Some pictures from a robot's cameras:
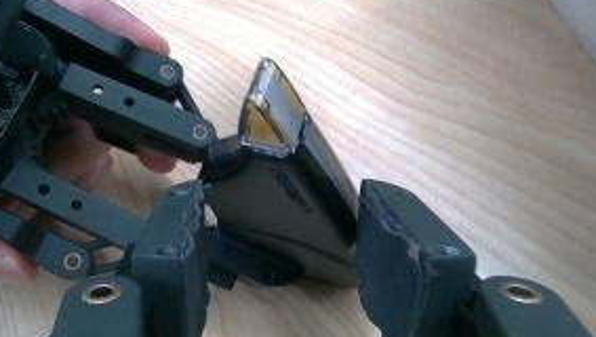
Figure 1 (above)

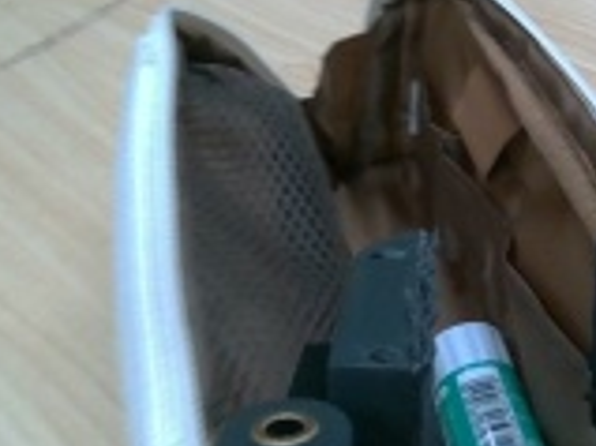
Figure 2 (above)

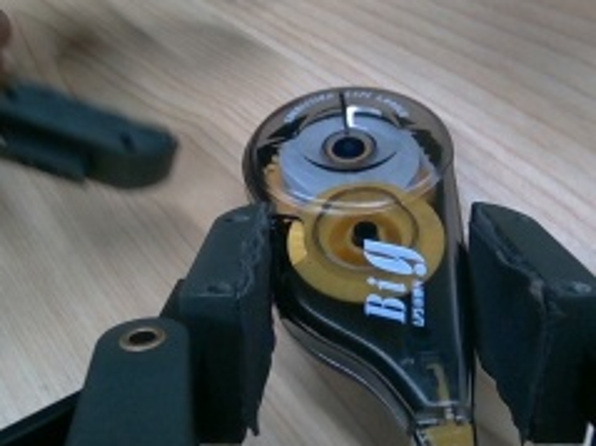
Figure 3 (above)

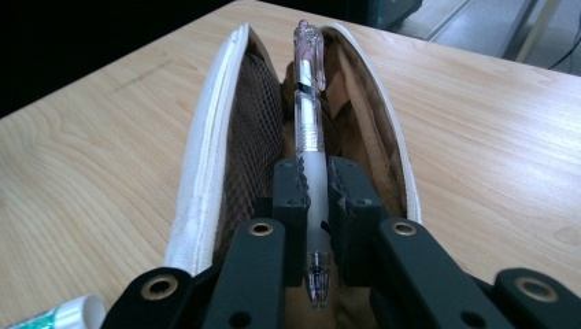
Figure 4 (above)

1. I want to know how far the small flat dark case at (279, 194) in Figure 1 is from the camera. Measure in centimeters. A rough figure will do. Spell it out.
ten centimetres
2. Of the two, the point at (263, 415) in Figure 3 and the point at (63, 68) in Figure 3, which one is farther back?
the point at (63, 68) in Figure 3
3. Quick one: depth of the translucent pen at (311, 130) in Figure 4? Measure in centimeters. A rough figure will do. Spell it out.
twelve centimetres
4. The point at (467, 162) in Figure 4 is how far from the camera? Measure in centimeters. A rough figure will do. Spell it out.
twenty-three centimetres
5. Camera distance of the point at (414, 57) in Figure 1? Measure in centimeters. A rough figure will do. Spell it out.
twenty-three centimetres
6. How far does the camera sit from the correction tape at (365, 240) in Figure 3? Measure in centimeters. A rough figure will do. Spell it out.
nine centimetres
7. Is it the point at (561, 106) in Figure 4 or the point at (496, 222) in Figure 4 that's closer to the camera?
the point at (496, 222) in Figure 4
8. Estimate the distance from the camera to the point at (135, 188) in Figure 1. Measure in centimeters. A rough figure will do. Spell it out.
twenty-one centimetres
